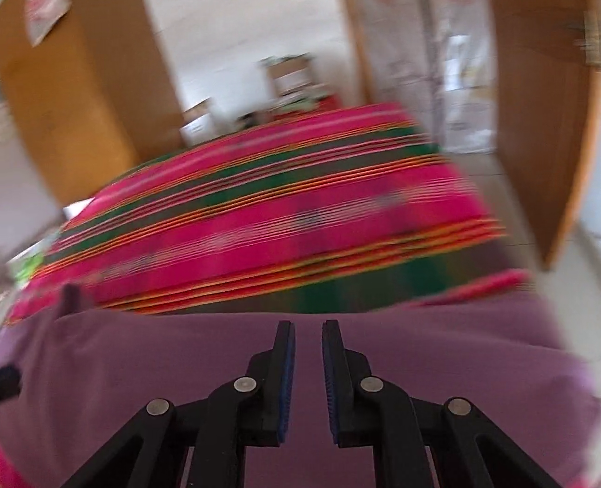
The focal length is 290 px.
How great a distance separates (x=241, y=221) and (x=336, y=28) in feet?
4.095

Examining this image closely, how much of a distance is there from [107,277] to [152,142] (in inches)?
43.28

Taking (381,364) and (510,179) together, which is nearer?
(381,364)

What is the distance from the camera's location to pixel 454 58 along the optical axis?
1.224 meters

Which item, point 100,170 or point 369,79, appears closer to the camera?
point 100,170

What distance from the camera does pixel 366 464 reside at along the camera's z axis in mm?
113

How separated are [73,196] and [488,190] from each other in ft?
7.461

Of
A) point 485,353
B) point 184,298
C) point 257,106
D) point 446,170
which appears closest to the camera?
point 485,353

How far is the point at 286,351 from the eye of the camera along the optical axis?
0.101 m

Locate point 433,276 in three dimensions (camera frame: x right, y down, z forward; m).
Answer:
(0.101, 0.024, 0.201)

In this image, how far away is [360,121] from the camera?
47.1 centimetres

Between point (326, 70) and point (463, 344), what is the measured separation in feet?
4.588

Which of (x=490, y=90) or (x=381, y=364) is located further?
(x=490, y=90)

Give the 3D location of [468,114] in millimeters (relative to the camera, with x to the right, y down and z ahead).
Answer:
(1038, -824, 1433)

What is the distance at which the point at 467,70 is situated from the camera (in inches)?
49.15

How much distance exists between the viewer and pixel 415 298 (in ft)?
0.627

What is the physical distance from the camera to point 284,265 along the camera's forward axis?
24.9cm

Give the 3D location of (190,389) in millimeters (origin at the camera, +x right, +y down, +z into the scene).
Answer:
(-71, 92, 156)

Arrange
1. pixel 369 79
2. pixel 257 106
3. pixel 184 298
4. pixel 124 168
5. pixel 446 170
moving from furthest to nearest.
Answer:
pixel 257 106
pixel 369 79
pixel 124 168
pixel 446 170
pixel 184 298

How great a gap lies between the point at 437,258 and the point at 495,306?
65 millimetres

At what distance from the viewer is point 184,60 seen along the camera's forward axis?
1.223 m

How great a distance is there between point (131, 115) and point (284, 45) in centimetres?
78.2

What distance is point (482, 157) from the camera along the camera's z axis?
1525 mm
